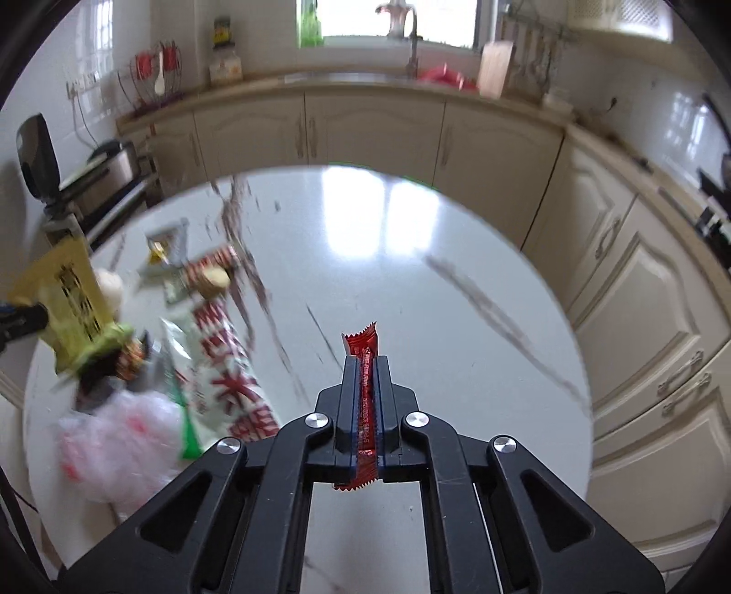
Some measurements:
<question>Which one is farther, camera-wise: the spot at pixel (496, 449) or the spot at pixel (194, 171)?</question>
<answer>spot at pixel (194, 171)</answer>
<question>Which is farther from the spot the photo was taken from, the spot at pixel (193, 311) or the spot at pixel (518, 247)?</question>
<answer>spot at pixel (518, 247)</answer>
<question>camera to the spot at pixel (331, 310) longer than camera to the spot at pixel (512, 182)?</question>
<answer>No.</answer>
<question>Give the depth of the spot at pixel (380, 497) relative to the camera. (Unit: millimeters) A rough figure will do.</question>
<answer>121</answer>
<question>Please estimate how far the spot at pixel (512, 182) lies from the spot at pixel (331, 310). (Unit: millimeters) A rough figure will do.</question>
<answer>889</answer>
